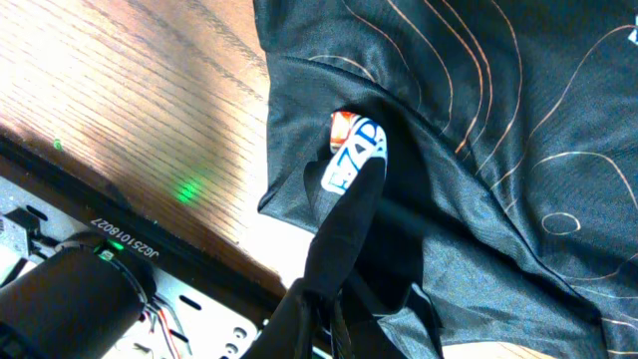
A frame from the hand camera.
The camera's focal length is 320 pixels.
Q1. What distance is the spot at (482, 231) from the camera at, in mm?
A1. 151 mm

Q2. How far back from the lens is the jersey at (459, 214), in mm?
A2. 151 mm

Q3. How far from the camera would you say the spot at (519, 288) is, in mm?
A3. 153 mm

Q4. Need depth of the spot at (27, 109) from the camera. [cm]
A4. 19.9 cm

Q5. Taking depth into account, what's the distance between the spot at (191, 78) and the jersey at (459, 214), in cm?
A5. 14.4 cm

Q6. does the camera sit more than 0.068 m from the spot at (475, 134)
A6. yes

